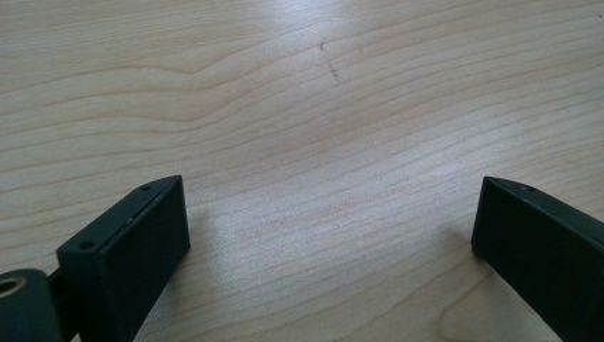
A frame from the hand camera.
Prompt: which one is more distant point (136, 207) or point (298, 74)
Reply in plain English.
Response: Between point (136, 207) and point (298, 74), the one lying at greater depth is point (298, 74).

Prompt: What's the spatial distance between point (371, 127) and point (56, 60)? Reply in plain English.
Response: The distance separating point (371, 127) and point (56, 60) is roughly 13.9 cm.

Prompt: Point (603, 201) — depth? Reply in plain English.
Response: Looking through the camera, point (603, 201) is about 10.5 cm away.

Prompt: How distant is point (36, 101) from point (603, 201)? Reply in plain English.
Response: The direct distance between point (603, 201) and point (36, 101) works out to 21.5 cm.

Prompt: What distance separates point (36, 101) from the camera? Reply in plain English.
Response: In this image, the depth of point (36, 101) is roughly 12.4 cm.

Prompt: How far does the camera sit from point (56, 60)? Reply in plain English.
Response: The image puts point (56, 60) at a depth of 13.5 cm.

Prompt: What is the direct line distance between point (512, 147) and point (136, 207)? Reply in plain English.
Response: Point (512, 147) and point (136, 207) sit about 12.7 cm from each other.

